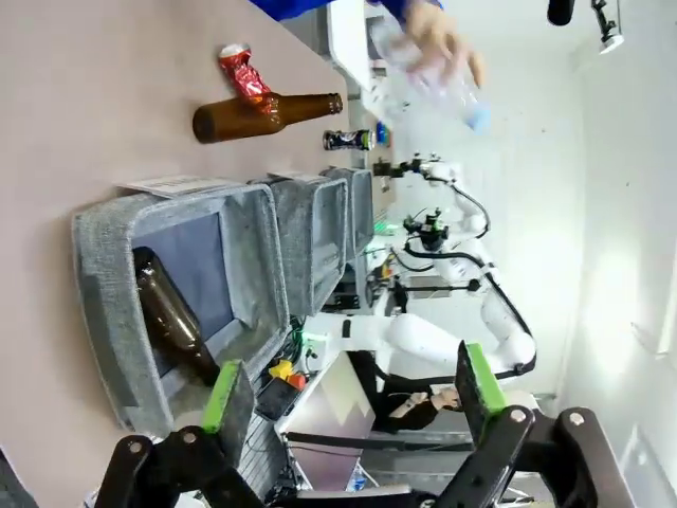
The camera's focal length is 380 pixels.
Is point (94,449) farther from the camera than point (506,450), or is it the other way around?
Point (94,449).
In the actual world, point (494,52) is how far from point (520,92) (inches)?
About 18.3 inches.
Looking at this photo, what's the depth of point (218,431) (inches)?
About 4.1 inches.
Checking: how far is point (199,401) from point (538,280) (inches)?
About 146.9 inches.
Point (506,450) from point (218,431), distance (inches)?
About 3.2 inches.
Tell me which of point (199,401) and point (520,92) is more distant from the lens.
Point (520,92).
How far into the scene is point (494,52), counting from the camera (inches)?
About 122.0 inches.
